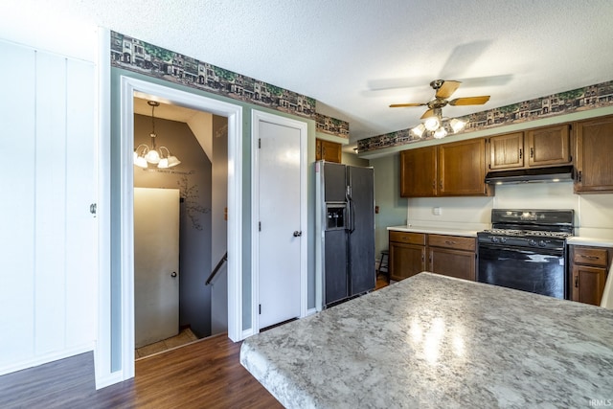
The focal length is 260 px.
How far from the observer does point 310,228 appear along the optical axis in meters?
3.05

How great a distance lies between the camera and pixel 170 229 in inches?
146

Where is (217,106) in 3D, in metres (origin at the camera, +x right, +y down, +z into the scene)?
(-0.79, -0.87, 2.30)

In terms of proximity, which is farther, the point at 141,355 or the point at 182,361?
the point at 141,355

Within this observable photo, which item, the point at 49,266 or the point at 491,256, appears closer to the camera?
the point at 49,266

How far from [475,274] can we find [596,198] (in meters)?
1.49

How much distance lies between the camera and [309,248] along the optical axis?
3029 millimetres

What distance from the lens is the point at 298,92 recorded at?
286 cm

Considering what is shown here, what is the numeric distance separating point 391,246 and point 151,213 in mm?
3569

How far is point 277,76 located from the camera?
8.14 ft

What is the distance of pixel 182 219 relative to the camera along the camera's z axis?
4016 mm

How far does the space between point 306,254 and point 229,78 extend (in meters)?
1.97

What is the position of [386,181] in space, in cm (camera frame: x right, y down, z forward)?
(152, -44, 493)

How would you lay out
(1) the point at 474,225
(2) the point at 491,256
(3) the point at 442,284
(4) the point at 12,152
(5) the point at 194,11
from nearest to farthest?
(3) the point at 442,284 < (5) the point at 194,11 < (4) the point at 12,152 < (2) the point at 491,256 < (1) the point at 474,225

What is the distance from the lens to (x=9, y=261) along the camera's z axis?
6.37ft

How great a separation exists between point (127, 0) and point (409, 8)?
5.66ft

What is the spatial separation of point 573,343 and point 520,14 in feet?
6.56

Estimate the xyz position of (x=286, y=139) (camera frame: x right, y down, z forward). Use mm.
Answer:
(-213, -708, 2811)

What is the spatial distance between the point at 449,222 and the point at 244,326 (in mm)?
3365

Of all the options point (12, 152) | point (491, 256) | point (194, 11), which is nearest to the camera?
point (194, 11)

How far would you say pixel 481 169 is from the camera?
3.48m

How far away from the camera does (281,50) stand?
2.06 metres

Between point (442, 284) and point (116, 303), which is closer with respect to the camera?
point (442, 284)
